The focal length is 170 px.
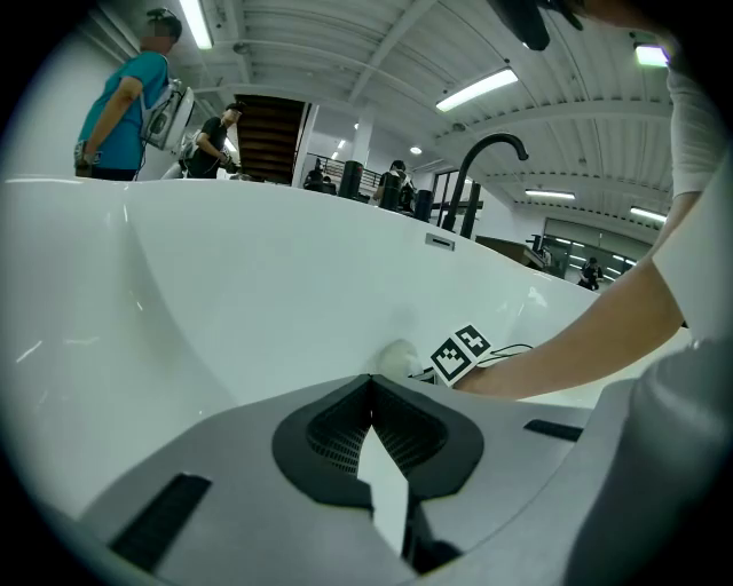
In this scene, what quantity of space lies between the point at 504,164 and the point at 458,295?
4.32 m

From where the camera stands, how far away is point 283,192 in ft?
0.98

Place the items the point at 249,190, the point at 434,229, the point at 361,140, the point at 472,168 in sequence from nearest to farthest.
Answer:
the point at 249,190
the point at 434,229
the point at 361,140
the point at 472,168

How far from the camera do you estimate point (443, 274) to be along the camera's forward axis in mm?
494

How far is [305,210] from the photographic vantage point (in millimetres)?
324

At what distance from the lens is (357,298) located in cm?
40.9

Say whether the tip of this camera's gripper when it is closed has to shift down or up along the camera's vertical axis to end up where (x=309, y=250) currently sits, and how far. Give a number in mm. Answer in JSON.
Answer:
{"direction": "up", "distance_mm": 142}

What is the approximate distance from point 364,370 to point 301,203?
45.1cm

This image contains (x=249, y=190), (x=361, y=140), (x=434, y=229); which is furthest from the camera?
(x=361, y=140)

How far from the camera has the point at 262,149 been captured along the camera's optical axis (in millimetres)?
2684

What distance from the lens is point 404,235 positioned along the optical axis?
416mm

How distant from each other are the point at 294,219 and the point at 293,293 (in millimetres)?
154

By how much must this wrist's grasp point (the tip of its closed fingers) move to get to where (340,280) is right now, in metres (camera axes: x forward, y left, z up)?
(0.275, 0.068, 0.079)

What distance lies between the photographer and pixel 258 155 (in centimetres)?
279.0

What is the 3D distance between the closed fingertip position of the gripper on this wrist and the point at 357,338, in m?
0.33

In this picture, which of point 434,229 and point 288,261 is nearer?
point 288,261

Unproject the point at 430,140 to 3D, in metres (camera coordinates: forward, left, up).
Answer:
(2.650, -1.234, 3.011)

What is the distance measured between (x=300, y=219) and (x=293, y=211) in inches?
0.85

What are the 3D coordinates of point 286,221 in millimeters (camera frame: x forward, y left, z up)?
(315, 162, 143)

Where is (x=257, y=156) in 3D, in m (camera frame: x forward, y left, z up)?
(2.804, 2.403, 2.974)

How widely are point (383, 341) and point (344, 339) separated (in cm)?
11.2

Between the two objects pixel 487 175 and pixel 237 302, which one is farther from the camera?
pixel 487 175

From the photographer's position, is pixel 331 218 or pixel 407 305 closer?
pixel 331 218

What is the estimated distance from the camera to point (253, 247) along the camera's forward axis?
300 millimetres

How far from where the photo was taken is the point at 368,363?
18.41 inches

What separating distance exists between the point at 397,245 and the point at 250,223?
1.088 feet

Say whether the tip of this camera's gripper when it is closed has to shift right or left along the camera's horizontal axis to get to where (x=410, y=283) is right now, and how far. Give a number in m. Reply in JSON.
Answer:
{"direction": "right", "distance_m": 0.108}
